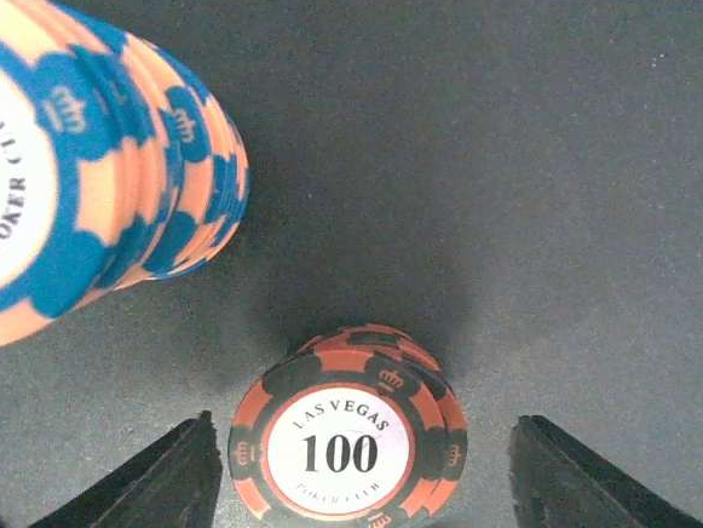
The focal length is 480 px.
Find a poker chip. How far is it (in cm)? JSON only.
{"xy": [349, 442], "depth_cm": 8.5}
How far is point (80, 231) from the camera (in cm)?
5.0
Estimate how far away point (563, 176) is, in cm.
10.6
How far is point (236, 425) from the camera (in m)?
0.084
